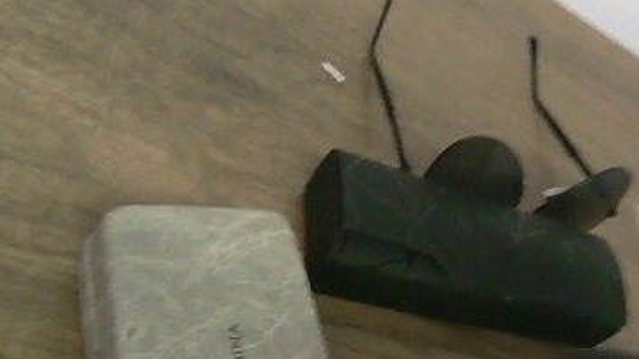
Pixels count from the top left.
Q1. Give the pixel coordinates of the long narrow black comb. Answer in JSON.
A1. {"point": null}

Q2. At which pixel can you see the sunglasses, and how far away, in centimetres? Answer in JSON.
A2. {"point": [472, 163], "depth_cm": 32.8}

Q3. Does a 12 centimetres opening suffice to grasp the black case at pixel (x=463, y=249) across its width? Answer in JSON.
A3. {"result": true}

